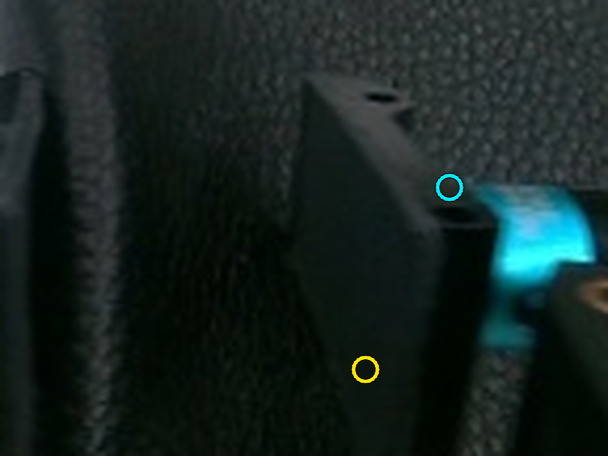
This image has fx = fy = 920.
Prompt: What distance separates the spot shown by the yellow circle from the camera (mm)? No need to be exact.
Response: 85 mm.

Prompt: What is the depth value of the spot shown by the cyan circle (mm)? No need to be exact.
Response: 79 mm.

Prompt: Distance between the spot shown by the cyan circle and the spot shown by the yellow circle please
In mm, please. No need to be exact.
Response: 18 mm.

